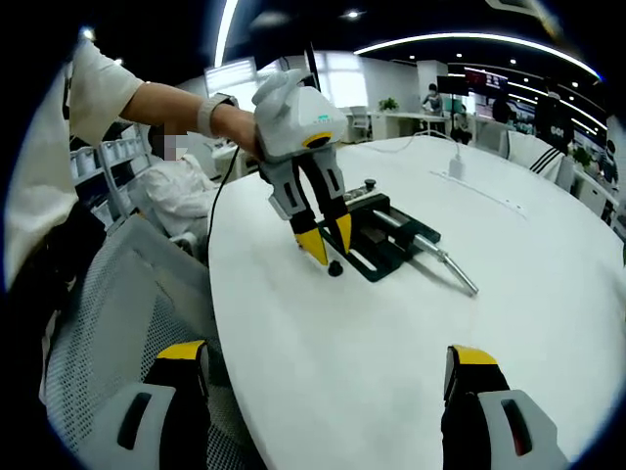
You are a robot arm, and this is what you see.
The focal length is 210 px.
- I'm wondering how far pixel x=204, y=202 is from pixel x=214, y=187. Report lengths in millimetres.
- The distance is about 260 mm.
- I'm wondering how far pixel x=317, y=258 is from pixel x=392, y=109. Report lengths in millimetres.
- The distance is about 4495 mm.
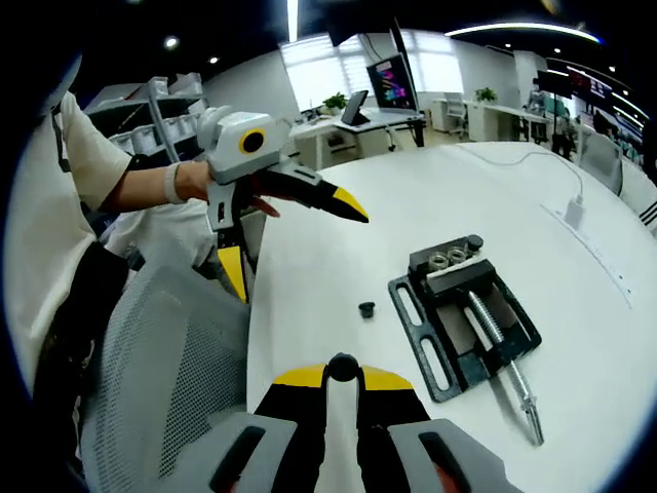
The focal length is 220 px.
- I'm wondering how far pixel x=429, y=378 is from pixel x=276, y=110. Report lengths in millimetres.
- The distance is about 4651 mm.
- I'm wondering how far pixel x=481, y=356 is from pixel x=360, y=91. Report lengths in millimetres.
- The distance is about 894 mm.
